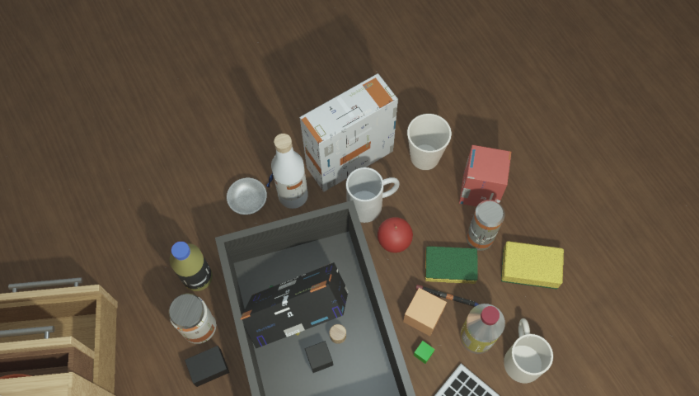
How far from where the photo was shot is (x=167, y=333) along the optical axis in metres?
1.417

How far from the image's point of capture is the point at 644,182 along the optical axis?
1532mm

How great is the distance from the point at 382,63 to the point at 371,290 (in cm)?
54.3

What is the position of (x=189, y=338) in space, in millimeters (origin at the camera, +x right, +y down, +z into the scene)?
(-288, 254, 1367)

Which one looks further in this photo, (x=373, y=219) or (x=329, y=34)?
(x=329, y=34)

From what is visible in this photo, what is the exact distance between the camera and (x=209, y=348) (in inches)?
55.33

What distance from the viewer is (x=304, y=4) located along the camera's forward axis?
5.636ft

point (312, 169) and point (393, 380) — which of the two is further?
point (312, 169)

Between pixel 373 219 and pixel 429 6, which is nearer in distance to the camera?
pixel 373 219

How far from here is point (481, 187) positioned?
4.695 feet

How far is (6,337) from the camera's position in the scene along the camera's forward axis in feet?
4.623

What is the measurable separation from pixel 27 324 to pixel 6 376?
20.7 cm

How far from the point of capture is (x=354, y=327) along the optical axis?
1415 mm

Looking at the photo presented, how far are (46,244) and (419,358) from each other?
760 mm

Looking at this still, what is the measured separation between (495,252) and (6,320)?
0.935 m

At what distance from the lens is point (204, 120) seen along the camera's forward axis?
160.0 centimetres

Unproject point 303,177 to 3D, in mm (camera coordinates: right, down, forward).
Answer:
(-87, -38, 1431)
